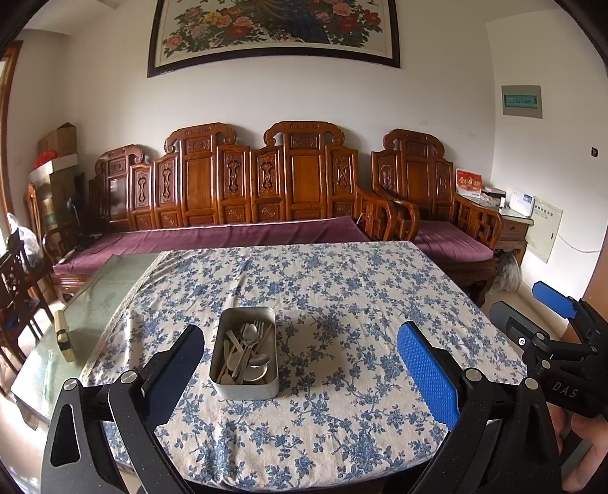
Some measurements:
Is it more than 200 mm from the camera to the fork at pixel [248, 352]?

yes

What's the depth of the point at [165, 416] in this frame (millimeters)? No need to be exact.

63 mm

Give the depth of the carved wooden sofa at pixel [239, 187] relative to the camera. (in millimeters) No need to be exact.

1494 mm

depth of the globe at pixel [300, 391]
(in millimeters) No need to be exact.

not in view

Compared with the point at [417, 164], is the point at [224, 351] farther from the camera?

no

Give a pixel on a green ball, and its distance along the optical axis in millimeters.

not visible

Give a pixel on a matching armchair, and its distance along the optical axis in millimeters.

[431, 195], 1595 mm

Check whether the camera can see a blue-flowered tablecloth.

yes

